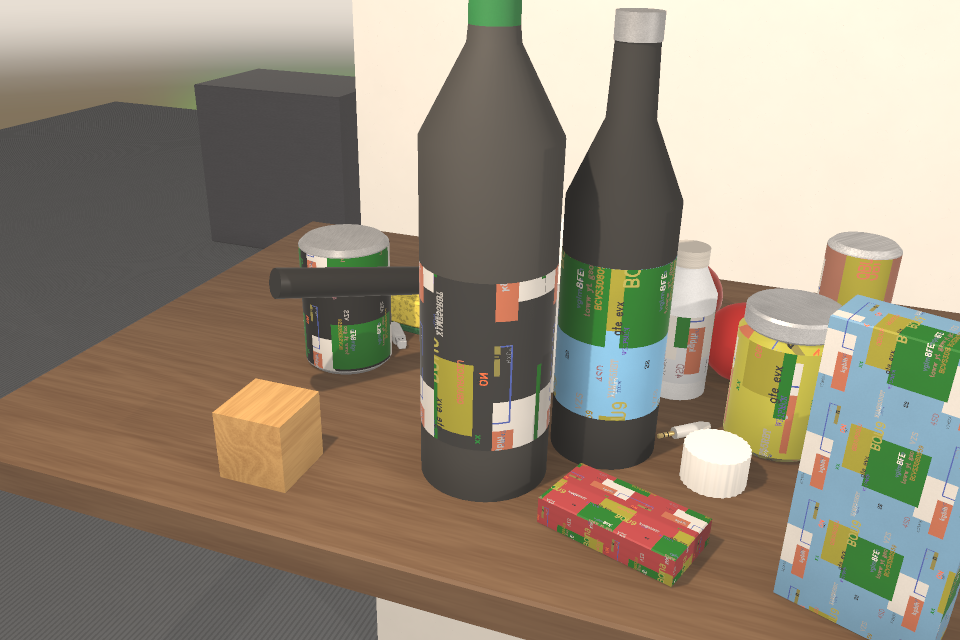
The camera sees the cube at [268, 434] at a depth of 22 in.
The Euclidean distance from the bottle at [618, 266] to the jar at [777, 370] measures 6 in.
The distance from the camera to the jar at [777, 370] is 23 in.
